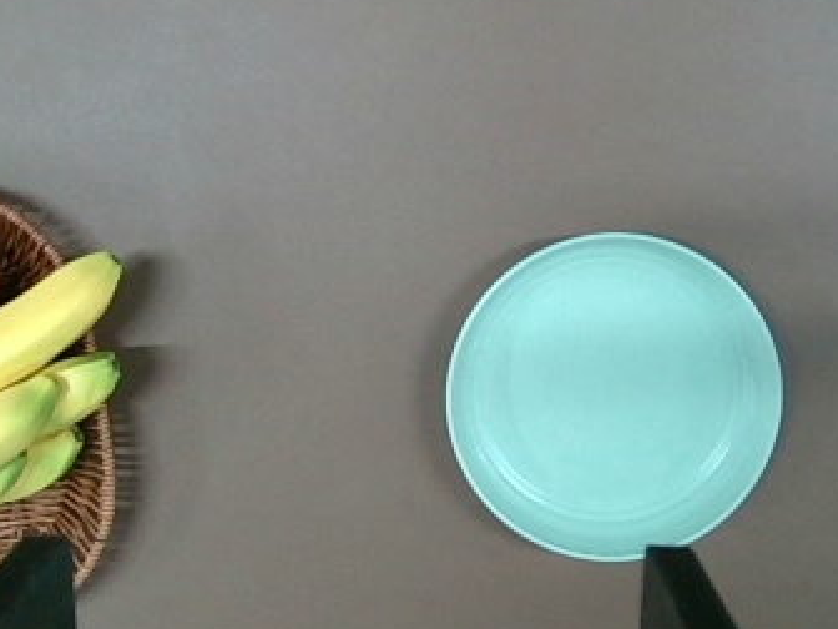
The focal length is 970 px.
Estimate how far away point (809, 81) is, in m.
0.580
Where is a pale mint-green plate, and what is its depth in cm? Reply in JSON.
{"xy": [617, 390], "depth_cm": 59.3}
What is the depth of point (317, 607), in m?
0.612
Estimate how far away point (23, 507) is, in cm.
60.1
